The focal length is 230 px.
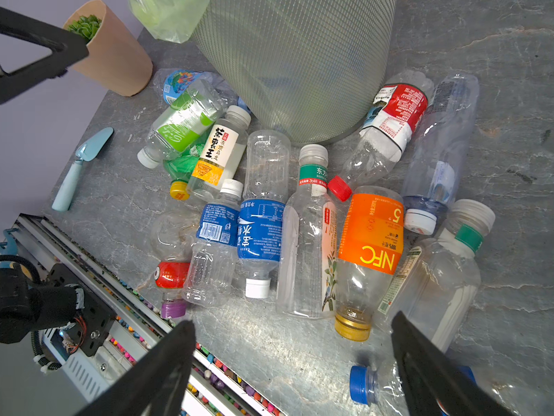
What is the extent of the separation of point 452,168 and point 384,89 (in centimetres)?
12.6

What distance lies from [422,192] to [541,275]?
0.478ft

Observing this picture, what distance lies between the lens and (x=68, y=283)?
1.563 ft

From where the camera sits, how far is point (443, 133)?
9.79 inches

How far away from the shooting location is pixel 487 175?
0.871 ft

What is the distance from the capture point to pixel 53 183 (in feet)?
1.965

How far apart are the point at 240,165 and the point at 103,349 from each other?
366 millimetres

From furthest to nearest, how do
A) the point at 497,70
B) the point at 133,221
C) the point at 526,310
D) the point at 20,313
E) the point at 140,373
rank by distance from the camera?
the point at 133,221 > the point at 20,313 > the point at 497,70 > the point at 526,310 > the point at 140,373

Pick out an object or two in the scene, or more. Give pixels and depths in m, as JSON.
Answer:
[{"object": "pale blue trowel", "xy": [68, 186], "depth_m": 0.533}, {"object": "orange-label bottle", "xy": [371, 231], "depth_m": 0.251}]

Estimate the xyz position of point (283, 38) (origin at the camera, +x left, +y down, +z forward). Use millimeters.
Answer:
(-6, -130, 186)

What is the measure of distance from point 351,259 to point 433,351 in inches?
7.41

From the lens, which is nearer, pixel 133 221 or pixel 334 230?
pixel 334 230

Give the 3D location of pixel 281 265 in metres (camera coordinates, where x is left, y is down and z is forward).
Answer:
(-0.007, 0.062, 0.274)

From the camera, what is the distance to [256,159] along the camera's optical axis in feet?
1.088

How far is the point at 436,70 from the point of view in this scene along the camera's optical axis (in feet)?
1.041

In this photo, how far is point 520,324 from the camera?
226 mm

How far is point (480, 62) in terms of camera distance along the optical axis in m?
0.297

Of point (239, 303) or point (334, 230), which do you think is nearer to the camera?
point (334, 230)
